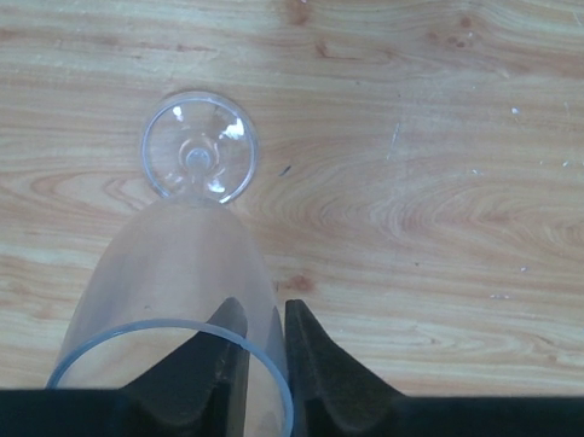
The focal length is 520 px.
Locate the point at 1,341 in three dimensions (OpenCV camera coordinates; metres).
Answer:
(-0.193, 0.082, 0.334)

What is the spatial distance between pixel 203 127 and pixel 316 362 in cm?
22.5

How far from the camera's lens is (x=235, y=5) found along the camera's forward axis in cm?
27.6

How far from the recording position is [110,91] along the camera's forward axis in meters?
0.286

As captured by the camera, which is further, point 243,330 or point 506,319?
point 506,319

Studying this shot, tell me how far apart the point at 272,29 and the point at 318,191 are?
9.4 centimetres

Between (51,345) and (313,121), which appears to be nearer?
(313,121)

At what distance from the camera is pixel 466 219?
326 mm

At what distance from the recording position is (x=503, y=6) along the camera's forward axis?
0.286 metres

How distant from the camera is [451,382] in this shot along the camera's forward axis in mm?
366

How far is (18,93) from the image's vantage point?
283 millimetres

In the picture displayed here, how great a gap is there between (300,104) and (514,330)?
21.0 cm

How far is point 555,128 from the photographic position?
1.018ft

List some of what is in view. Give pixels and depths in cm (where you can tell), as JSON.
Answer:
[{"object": "worktop", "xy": [496, 126], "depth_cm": 30.8}, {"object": "wine glass", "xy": [171, 272]}]

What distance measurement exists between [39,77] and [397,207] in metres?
0.217

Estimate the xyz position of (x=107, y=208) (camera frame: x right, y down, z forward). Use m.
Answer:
(-0.111, -0.006, 0.309)

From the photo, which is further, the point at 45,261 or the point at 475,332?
the point at 475,332

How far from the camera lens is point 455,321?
0.350m
